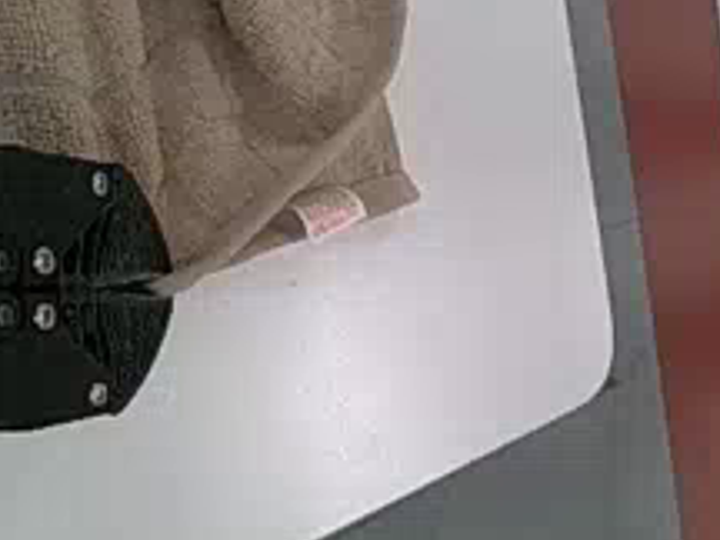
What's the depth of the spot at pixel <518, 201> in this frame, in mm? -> 366 mm
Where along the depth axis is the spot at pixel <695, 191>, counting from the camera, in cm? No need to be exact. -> 234 cm
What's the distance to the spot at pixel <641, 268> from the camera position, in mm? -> 2055 mm
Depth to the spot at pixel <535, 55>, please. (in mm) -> 385 mm
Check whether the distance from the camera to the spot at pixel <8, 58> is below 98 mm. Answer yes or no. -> no
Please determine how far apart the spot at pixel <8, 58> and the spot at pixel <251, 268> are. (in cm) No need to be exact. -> 10 cm
